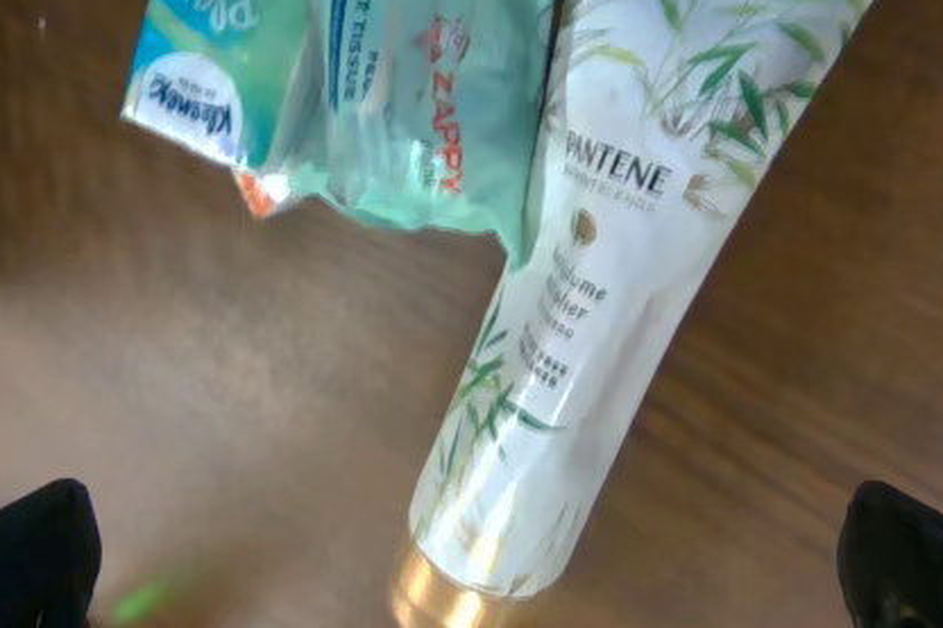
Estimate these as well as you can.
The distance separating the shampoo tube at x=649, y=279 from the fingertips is 9.0 cm.
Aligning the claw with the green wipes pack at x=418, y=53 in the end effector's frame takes 1.1 cm to the left and 4.1 cm up.
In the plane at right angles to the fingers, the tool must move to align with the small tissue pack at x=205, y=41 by 7.3 cm to the left and 3.9 cm up.
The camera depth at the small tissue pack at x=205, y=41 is 20.9 cm.
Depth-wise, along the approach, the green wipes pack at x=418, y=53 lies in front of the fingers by 11.2 cm.
